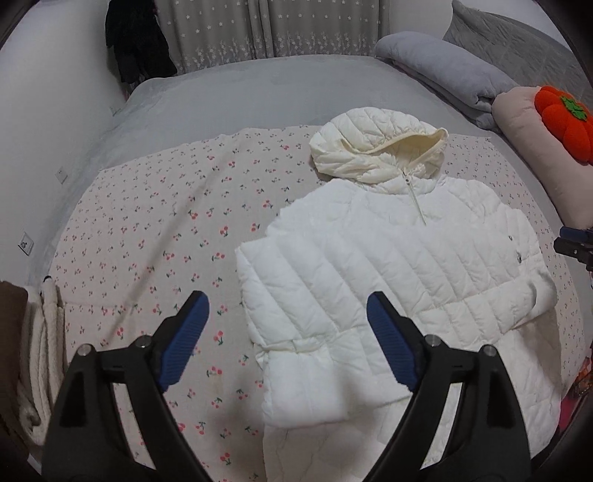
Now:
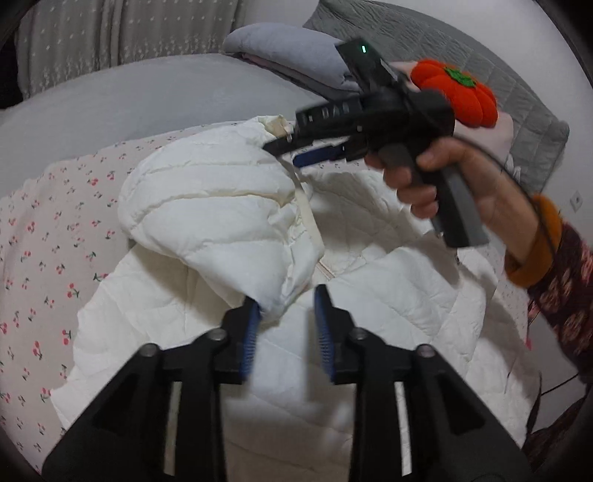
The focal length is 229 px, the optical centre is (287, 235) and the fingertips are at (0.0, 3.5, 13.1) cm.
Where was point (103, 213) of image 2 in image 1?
[294, 167]
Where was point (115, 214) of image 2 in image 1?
[304, 170]
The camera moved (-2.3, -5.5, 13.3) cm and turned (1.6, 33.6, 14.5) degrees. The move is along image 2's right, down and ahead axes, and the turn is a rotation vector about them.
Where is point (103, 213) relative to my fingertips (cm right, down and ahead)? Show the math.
Match in image 1: (294, 167)
Lens distortion: too large to triangulate
Estimated depth ≈ 20.2 cm
Right of the camera ≈ -21.4 cm
Down from the camera ≈ -2.6 cm
From the fingertips = (right, down, depth) − fingertips = (-21.4, -2.6, 20.2) − (0.0, 3.5, 13.1) = (-21.4, -6.1, 7.1) cm
Would closing now pinch that exact spot? no
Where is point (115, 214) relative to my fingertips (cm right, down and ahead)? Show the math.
Match in image 1: (304, 170)
Lens distortion: too large to triangulate
Estimated depth ≈ 20.6 cm
Right of the camera ≈ -19.7 cm
Down from the camera ≈ -2.4 cm
From the fingertips = (right, down, depth) − fingertips = (-19.7, -2.4, 20.6) − (0.0, 3.5, 13.1) = (-19.7, -5.9, 7.5) cm
Would closing now pinch that exact spot? no
